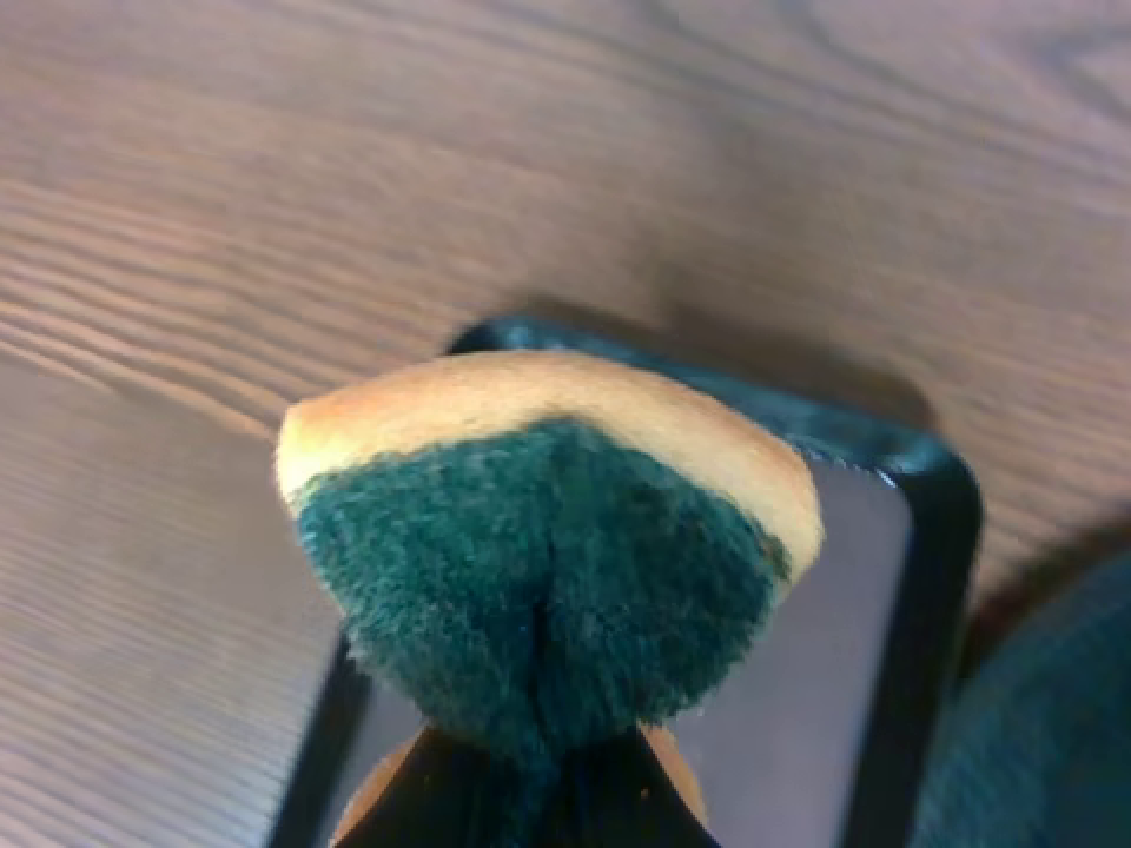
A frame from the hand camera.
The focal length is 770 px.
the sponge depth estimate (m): 0.075
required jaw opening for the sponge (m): 0.044
